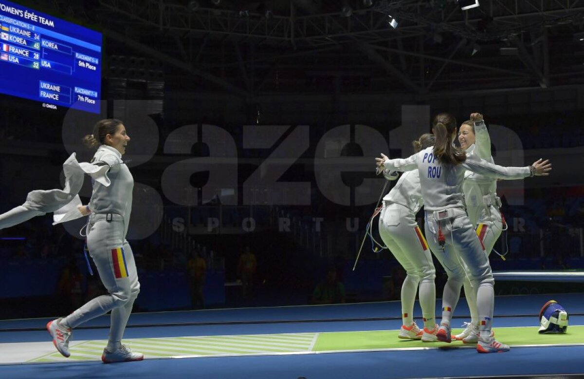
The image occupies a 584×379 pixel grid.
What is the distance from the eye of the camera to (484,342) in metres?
4.98

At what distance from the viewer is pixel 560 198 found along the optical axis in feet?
66.6

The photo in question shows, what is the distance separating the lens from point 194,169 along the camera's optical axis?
62.1 feet

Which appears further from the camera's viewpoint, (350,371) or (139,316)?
(139,316)

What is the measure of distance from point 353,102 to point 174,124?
6223mm

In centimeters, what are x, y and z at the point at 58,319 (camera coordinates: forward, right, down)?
(479, -169, 94)

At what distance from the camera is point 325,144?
811 inches

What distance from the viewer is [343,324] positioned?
307 inches

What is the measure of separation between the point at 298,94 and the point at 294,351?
17166 millimetres

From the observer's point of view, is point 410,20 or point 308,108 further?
point 308,108

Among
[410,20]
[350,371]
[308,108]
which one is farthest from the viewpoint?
[308,108]

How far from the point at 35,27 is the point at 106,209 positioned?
6.80 metres

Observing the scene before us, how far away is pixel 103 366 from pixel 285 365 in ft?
4.30

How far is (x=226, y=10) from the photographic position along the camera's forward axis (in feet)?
53.7

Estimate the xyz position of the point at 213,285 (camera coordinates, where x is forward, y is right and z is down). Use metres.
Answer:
(12.20, -1.45, 1.77)

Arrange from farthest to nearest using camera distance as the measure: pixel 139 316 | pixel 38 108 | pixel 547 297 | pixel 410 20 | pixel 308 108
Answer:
1. pixel 308 108
2. pixel 38 108
3. pixel 410 20
4. pixel 547 297
5. pixel 139 316

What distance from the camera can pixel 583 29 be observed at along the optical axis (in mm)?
19547

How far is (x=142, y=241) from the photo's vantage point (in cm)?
1533

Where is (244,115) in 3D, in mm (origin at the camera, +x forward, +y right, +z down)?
(21922, -1592, -2464)

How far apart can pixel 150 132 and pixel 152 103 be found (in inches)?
42.0

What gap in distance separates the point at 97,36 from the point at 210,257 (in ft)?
15.7

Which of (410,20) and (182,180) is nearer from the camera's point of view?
(410,20)

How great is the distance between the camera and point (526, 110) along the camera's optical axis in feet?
73.7
